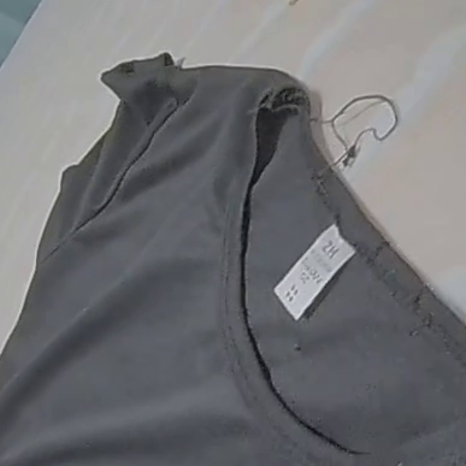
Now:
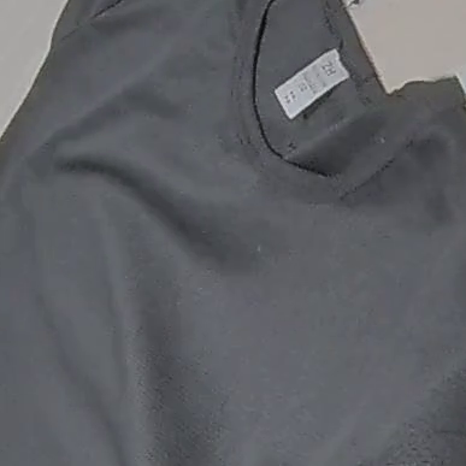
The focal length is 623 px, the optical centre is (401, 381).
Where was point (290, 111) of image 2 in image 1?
[294, 310]
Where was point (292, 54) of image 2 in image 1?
[284, 241]
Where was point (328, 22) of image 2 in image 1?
[320, 195]
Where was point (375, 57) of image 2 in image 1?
[381, 222]
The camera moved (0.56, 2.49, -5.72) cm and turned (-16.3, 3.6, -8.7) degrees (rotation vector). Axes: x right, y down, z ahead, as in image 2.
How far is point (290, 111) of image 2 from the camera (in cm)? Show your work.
Same point in image 1: (294, 310)
Lens distortion: too large to triangulate
Depth by eye ≈ 25.0 cm
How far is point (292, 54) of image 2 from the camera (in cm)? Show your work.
Same point in image 1: (284, 241)
Lens distortion: too large to triangulate
Depth by eye ≈ 25.6 cm
